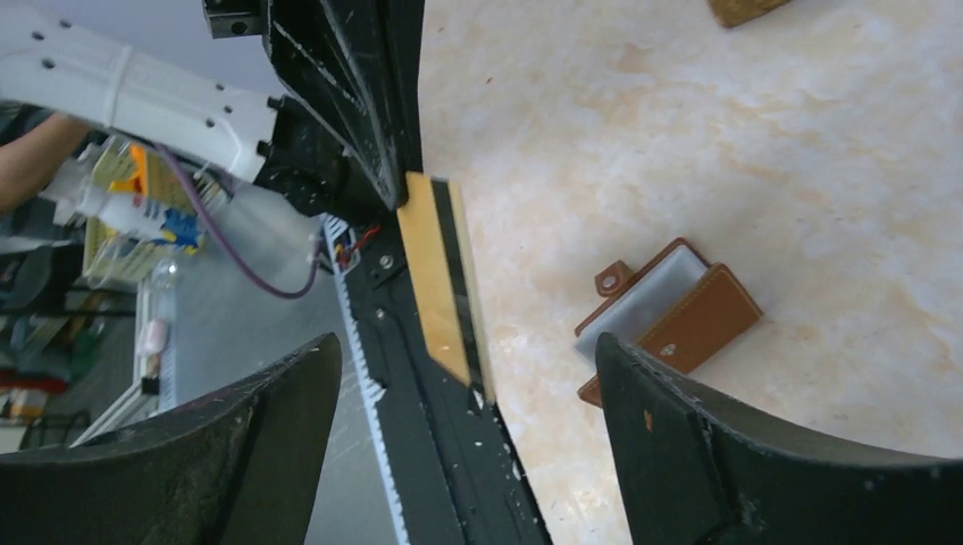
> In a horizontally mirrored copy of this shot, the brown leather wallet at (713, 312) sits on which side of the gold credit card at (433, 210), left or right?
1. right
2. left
2.
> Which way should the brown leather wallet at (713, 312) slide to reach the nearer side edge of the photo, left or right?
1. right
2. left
1.
